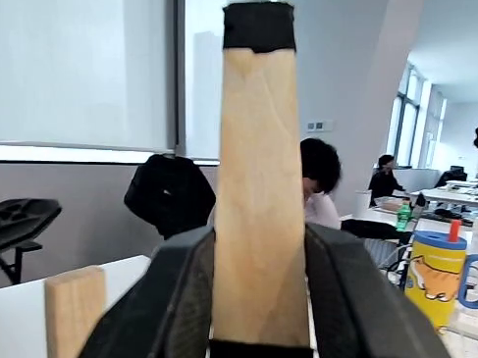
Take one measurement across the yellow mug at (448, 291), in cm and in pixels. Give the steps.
Physical size: about 15.9 cm
Endpoints: (443, 326), (457, 240)
Apparent size = sqrt((457 - 443)^2 + (326 - 240)^2) = 87 px
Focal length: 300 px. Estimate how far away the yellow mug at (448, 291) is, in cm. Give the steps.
Distance = focal length * physical size / apparent size = 300 * 15.9 / 87 = 54.8 cm
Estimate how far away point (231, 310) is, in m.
0.09
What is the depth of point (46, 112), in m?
1.59
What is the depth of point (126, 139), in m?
1.93
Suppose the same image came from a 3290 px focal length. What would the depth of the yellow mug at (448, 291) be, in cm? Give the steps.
Distance = focal length * physical size / apparent size = 3290 * 15.9 / 87 = 601.3 cm
